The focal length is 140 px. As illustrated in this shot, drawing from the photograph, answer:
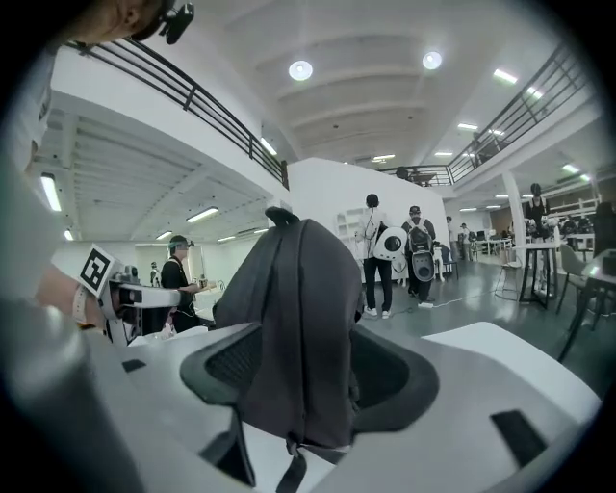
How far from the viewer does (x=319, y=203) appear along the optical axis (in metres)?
3.441

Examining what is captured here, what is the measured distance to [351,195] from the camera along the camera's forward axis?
3.264 metres

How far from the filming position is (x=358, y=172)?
10.610ft

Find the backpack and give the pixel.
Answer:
(294, 299)

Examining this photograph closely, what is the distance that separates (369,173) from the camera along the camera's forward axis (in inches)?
125.26

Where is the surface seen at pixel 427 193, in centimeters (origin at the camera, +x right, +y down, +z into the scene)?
(300.0, -141.6, 290.6)

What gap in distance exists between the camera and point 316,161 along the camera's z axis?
3455 mm

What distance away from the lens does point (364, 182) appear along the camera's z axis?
320.6cm

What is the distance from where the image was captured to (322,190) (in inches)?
134.55

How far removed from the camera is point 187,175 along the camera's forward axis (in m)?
1.762
